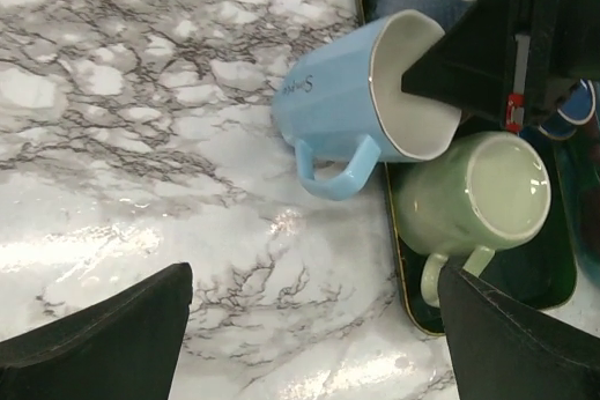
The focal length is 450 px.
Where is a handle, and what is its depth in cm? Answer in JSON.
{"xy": [345, 184], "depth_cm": 24.3}
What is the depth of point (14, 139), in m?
0.28
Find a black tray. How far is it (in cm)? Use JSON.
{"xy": [536, 273], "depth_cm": 41.5}
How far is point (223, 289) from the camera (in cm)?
31.3
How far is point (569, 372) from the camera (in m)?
0.07
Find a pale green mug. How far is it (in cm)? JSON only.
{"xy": [475, 201], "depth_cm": 28.8}
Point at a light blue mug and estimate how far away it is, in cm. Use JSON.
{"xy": [342, 108], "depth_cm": 25.5}
